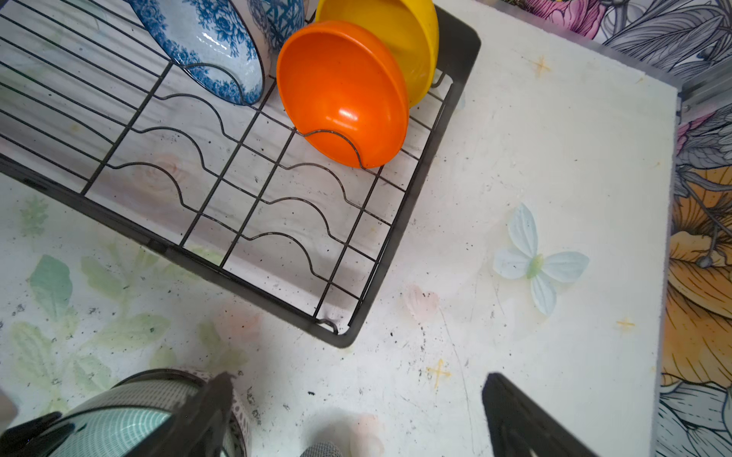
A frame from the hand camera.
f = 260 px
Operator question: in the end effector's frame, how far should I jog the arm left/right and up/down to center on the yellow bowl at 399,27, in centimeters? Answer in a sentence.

Move the gripper 3.7 cm to the right and 14.0 cm up.

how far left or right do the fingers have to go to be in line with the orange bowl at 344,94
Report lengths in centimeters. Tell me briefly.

0.9 cm to the left, approximately.

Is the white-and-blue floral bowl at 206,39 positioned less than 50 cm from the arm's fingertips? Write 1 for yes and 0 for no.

1

